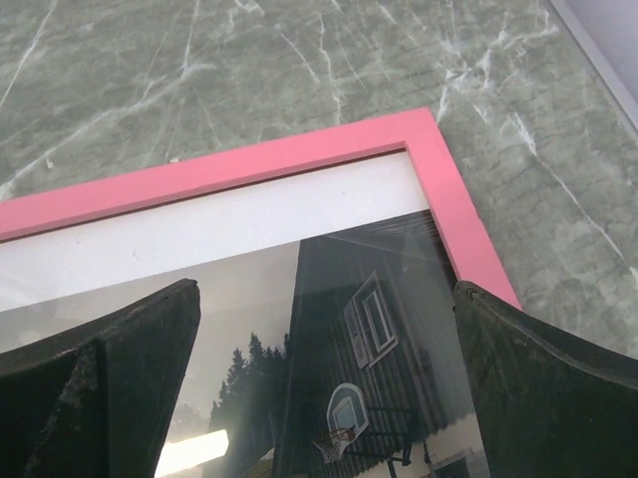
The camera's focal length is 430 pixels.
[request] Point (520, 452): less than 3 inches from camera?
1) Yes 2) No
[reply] 2) No
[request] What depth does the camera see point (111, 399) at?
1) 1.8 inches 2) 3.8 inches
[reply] 2) 3.8 inches
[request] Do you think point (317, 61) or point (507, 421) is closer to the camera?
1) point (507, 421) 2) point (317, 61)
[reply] 1) point (507, 421)
